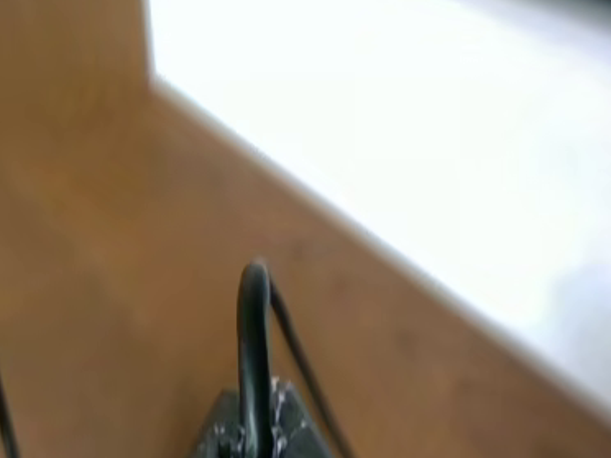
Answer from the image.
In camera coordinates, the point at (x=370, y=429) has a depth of 48.4 cm.
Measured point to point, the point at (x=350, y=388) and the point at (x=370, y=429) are 4.2 cm apart.
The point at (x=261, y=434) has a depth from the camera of 7.4 cm.
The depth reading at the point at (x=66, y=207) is 63.7 cm.
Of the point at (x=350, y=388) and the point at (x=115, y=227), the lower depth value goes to the point at (x=350, y=388).
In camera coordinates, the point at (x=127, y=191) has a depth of 66.3 cm.
